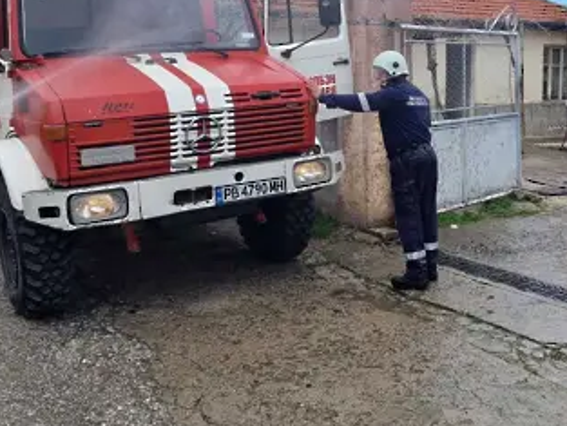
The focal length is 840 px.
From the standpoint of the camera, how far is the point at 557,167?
1238 cm

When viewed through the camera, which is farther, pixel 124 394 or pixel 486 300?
pixel 486 300

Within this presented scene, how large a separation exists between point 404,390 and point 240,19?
10.6 feet

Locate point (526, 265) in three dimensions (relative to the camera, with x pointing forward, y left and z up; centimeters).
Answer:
(633, -185, -40)

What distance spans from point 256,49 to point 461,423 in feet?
10.9

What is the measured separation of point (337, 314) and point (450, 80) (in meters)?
3.47

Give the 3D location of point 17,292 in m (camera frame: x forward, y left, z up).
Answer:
(5.58, 1.66, -0.49)

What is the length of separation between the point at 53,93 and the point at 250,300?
1861 mm

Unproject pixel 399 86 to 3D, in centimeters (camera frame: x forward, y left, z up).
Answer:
(574, -80, 88)

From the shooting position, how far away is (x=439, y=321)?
5.17 m

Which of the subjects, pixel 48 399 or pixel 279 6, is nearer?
pixel 48 399

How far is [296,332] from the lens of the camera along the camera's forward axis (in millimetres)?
5063

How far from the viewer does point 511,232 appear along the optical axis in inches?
295

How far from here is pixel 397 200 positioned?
18.8 feet

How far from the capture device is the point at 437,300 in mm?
5615

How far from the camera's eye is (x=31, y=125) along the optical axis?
17.2 feet

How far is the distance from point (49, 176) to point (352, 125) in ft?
10.1

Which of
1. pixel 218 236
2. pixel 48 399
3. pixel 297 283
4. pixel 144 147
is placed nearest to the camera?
pixel 48 399

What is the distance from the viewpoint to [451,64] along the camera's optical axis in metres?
7.94

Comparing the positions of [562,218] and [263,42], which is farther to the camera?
[562,218]

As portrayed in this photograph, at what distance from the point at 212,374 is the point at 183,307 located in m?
1.28

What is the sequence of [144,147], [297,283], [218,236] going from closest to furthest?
1. [144,147]
2. [297,283]
3. [218,236]

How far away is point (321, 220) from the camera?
7.87 metres
